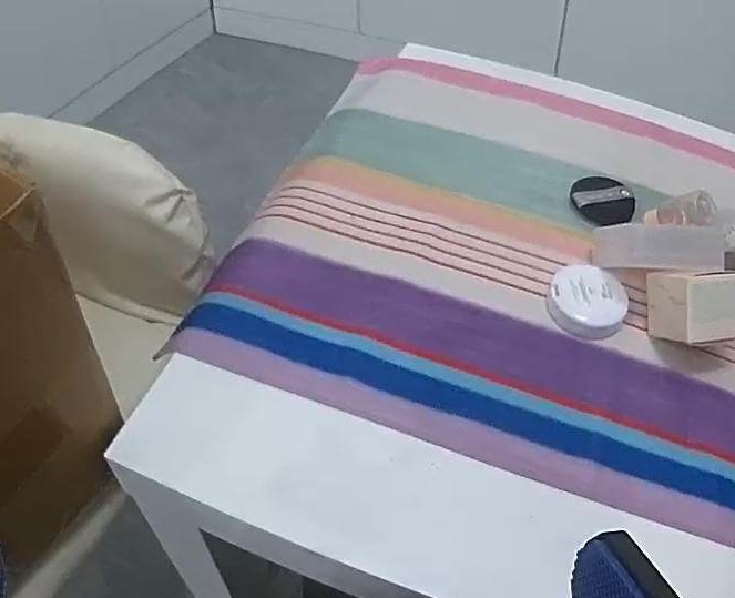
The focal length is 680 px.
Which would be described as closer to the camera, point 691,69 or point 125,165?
point 125,165

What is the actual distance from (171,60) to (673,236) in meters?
1.48

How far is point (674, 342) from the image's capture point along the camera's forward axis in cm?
43.7

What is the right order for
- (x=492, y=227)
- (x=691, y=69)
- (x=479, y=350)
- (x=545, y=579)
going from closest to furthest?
(x=545, y=579)
(x=479, y=350)
(x=492, y=227)
(x=691, y=69)

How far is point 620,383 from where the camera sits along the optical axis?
0.41 m

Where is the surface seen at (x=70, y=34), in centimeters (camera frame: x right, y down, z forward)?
(-60.9, -56.9, 126.2)

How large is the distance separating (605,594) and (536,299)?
0.37 m

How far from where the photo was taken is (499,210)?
1.706 feet

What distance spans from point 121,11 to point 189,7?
0.24 meters

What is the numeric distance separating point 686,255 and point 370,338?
21.5cm

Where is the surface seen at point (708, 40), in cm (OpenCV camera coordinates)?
(67.0, -50.1, 113.3)

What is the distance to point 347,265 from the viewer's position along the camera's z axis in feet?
1.56

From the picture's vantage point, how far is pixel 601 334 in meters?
0.43

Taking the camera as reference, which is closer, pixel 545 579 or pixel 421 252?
pixel 545 579

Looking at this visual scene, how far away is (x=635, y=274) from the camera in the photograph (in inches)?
18.84

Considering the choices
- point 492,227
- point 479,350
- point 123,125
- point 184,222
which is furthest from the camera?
point 123,125

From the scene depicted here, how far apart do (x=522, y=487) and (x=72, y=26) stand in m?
1.32

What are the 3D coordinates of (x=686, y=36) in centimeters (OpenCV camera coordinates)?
(63.0, -51.1, 115.3)

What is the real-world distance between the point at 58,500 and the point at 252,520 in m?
0.12

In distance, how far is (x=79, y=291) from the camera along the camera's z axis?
1.677 ft

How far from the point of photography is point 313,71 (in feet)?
5.08

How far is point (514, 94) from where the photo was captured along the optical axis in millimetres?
640
